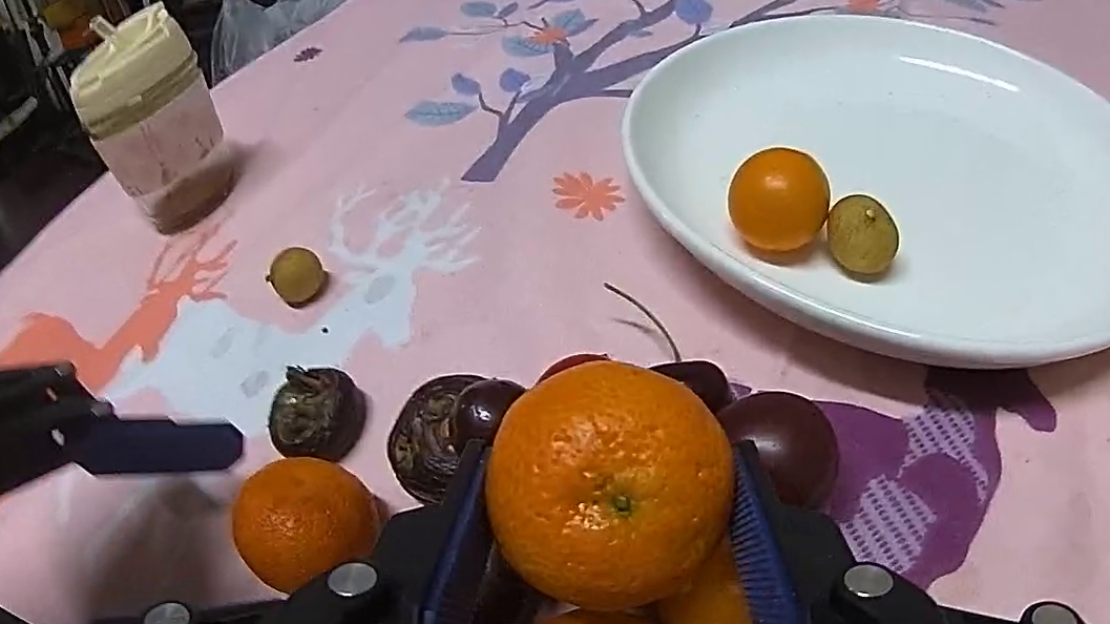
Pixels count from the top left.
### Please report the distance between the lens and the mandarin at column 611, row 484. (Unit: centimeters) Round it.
10 centimeters

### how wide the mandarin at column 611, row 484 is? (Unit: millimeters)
42 millimeters

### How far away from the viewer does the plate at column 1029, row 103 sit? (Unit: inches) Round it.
11 inches

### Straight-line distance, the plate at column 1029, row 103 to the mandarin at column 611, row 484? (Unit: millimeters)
322 millimeters

